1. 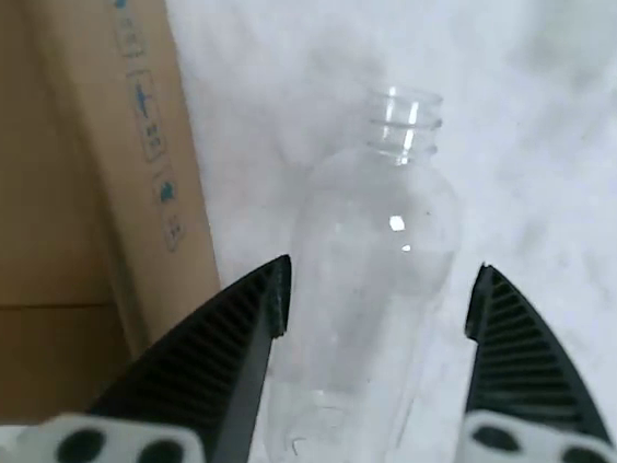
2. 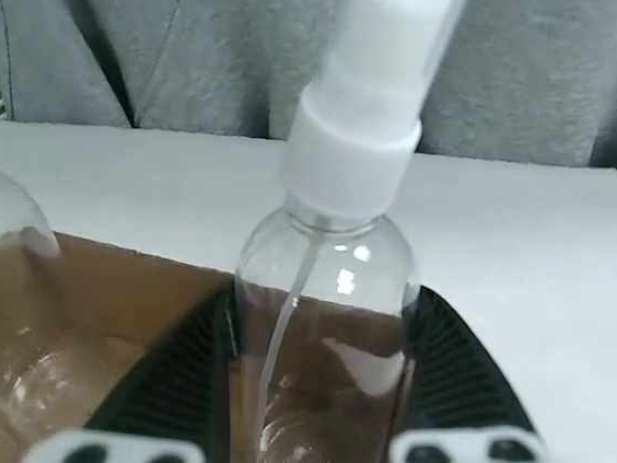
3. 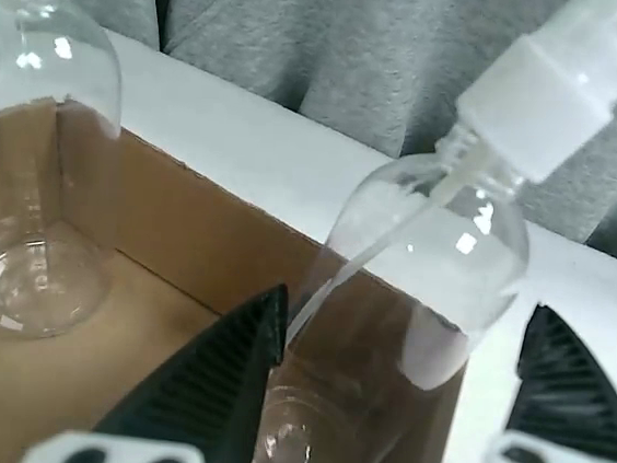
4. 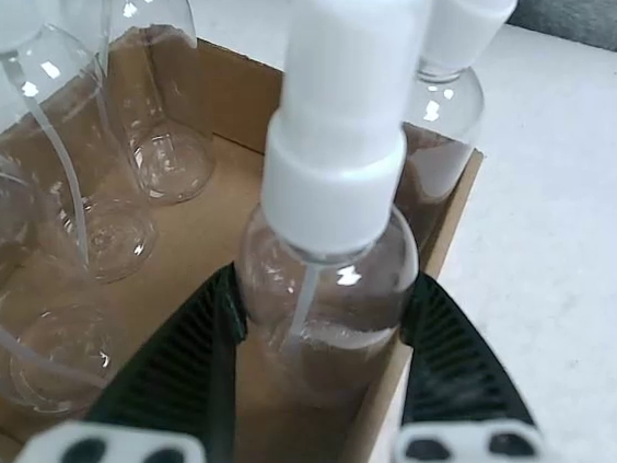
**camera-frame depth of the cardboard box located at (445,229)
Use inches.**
Looks like 6.9 inches.

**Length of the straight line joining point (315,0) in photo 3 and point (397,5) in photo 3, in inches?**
Best guess: 2.3 inches.

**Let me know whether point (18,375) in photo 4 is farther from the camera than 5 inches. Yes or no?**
Yes.

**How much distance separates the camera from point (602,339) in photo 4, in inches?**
Maybe 8.1 inches.

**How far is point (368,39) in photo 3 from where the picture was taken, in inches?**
Estimated at 13.2 inches.

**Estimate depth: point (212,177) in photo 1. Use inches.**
Depth: 5.8 inches.

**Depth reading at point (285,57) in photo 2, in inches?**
Somewhere near 12.9 inches.

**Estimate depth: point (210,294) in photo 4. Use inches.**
Maybe 5.0 inches.

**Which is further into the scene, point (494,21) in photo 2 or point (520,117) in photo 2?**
Point (520,117) in photo 2 is the more distant one.

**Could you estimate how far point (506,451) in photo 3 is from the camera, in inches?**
Looks like 2.9 inches.

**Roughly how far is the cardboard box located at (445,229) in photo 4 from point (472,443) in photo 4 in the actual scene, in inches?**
Just about 4.3 inches.

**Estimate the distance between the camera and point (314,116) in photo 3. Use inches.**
I'd estimate 15.5 inches.

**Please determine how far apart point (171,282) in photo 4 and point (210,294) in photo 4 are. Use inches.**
I get 3.8 inches.

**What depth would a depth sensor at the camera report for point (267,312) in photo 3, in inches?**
About 4.8 inches from the camera.

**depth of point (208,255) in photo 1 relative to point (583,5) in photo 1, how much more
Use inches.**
Just about 1.4 inches.

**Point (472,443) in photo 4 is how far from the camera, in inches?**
About 3.0 inches from the camera.

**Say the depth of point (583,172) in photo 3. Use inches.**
Maybe 13.6 inches.

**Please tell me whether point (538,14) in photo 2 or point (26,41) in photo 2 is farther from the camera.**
Point (26,41) in photo 2 is the more distant one.

